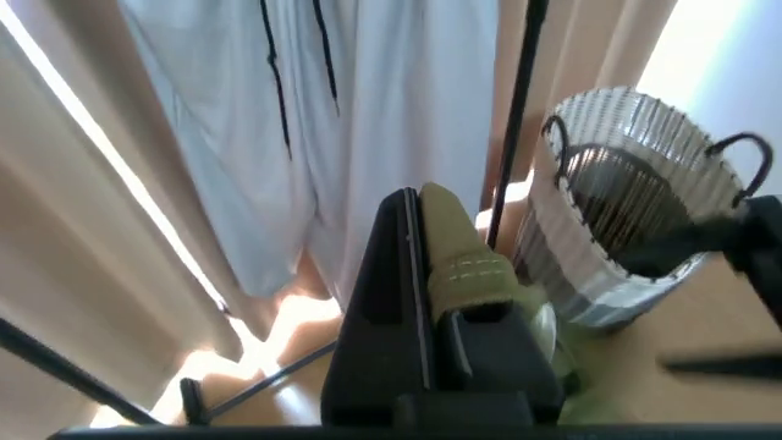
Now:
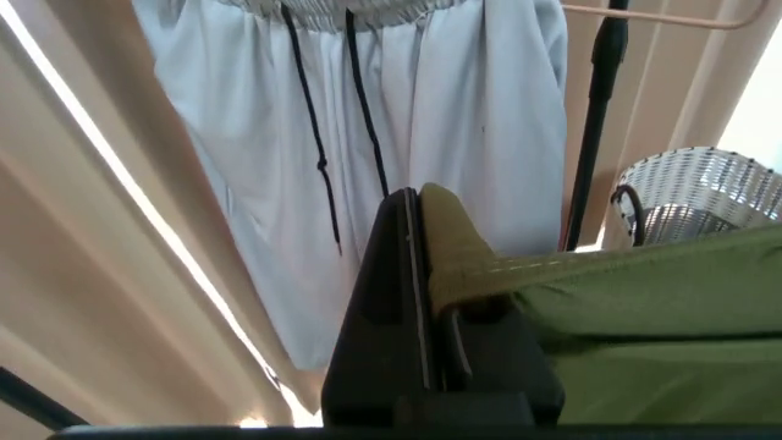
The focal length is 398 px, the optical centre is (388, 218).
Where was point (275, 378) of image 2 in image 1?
[226, 308]
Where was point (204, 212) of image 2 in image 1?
[147, 125]
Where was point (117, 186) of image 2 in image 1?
[49, 87]
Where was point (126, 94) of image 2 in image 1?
out of view
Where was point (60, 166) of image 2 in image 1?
out of view
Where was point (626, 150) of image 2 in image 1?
[557, 91]
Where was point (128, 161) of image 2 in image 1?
[60, 60]
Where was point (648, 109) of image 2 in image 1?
[577, 51]
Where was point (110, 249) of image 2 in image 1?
[43, 160]
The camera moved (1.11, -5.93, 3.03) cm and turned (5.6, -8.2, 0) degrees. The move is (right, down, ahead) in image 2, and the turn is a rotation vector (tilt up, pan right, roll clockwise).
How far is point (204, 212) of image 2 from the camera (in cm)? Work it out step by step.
Match in image 1: (147, 125)
Lens distortion: small
Without the rotation = (147, 125) rotated by (-5.6, 8.2, 0) degrees = (222, 170)
Shift in y = 170 − 212 = -42 px
Pixels from centre = 170 − 218 = -48 px
Depth = (focal length × move down − pixels from centre × move ahead) ÷ shift = (398 × (-5.93) − (-48) × 3.03) ÷ (-42) = (-2360.14 − (-145.44)) ÷ (-42) = -2214.7 ÷ (-42) = 52.7 cm
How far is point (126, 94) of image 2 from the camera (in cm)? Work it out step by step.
Match in image 1: out of view, so can't triangulate
Estimated depth ≈ 41.0 cm
